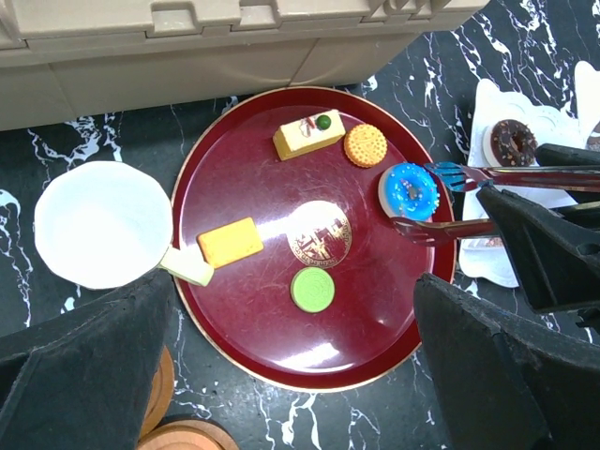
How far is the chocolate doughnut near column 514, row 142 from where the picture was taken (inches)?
19.1
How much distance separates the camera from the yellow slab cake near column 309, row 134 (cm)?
39.3
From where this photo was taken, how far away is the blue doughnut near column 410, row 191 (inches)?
16.9
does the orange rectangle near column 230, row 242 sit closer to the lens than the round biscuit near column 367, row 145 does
Yes
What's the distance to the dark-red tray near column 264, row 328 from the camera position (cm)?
38.8
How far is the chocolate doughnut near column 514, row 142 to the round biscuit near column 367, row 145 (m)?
0.191
